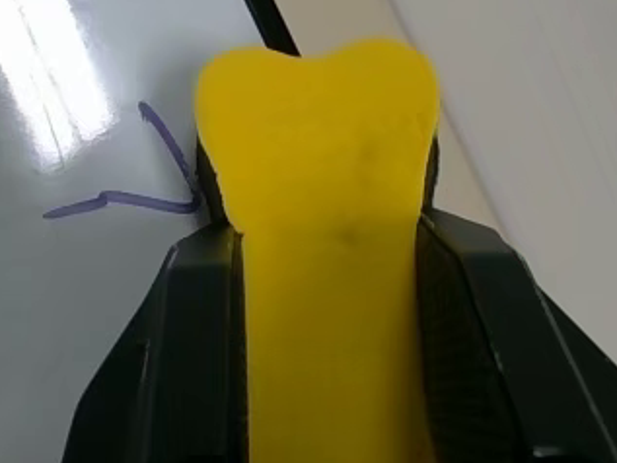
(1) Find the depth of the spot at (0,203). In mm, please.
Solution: 106 millimetres from the camera.
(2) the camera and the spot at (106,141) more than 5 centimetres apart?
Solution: yes
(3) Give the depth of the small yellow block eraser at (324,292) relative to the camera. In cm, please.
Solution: 9.4 centimetres from the camera.
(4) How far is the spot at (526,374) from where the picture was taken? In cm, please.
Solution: Approximately 6.9 centimetres.
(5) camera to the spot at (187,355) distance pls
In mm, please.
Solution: 69 millimetres.
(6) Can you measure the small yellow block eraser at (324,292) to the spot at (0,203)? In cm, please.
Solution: roughly 4.8 centimetres
